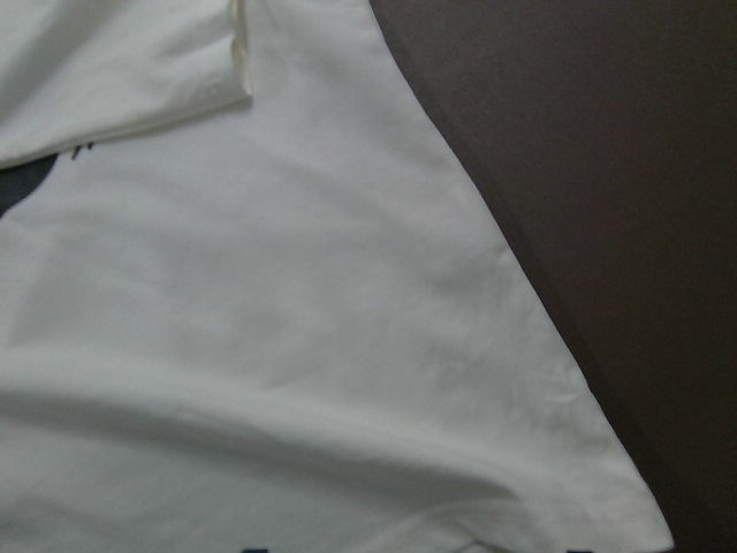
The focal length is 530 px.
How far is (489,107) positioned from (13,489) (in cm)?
27.7

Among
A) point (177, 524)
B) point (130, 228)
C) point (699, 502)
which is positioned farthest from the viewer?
point (130, 228)

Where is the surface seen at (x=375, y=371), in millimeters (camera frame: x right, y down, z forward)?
(3, 41, 224)

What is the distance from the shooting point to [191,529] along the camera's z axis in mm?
227

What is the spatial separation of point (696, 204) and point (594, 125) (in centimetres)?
5.2

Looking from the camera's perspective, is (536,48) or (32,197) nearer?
(536,48)

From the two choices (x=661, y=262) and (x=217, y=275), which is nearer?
(x=661, y=262)

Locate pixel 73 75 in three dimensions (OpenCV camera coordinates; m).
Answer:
(-0.153, -0.103, 0.273)

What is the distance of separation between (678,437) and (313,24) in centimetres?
23.9

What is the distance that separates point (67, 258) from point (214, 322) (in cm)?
8.4

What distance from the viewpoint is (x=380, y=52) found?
9.66 inches

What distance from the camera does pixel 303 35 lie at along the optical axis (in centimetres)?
25.6

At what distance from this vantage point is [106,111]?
10.43 inches

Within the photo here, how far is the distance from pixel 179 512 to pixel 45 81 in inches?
8.87

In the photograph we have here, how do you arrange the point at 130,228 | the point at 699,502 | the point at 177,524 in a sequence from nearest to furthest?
1. the point at 699,502
2. the point at 177,524
3. the point at 130,228

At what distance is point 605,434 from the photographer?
20.0 centimetres

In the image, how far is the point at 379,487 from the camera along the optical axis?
0.21 meters

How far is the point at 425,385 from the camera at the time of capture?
0.718 feet

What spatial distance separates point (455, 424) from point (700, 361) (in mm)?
98

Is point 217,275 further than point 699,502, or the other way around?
point 217,275

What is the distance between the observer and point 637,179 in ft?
0.72

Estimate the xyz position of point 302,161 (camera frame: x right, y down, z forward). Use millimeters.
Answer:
(-31, -52, 247)

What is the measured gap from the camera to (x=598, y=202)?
222 mm
